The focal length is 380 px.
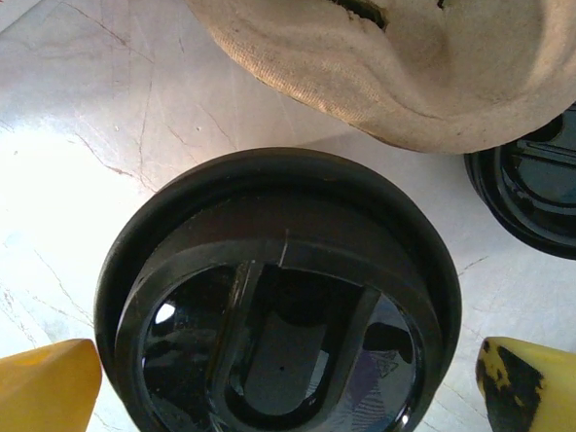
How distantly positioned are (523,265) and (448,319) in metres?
0.129

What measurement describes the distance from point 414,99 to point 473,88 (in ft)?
0.067

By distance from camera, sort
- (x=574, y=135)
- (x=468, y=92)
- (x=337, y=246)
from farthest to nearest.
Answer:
(x=574, y=135) → (x=468, y=92) → (x=337, y=246)

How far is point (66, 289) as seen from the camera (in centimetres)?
18.8

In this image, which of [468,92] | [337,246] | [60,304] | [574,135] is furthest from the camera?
[60,304]

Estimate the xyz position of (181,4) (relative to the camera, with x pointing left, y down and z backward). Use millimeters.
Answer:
(42, -84, -149)

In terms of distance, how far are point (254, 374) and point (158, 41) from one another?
0.135 m

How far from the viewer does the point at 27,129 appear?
0.163 metres

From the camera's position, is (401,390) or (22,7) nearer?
(401,390)

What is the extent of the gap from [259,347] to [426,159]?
5.06 inches

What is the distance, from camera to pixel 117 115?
162 millimetres

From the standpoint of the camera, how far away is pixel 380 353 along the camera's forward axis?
8.2cm

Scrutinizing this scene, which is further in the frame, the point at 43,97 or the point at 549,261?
the point at 549,261

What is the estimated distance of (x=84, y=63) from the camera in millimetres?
155

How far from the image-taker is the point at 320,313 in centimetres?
7.6

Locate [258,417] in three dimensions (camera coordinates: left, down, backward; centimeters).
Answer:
(0.7, 4.5, -8.5)

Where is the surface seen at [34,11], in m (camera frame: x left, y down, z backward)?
(0.100, -0.081, -0.148)

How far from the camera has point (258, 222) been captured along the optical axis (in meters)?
0.071

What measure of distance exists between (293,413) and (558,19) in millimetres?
106

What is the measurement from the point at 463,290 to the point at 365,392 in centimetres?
13.2

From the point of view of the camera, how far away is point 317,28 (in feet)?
0.273

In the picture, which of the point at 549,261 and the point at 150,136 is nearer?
the point at 150,136

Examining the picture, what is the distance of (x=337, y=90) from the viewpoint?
83mm
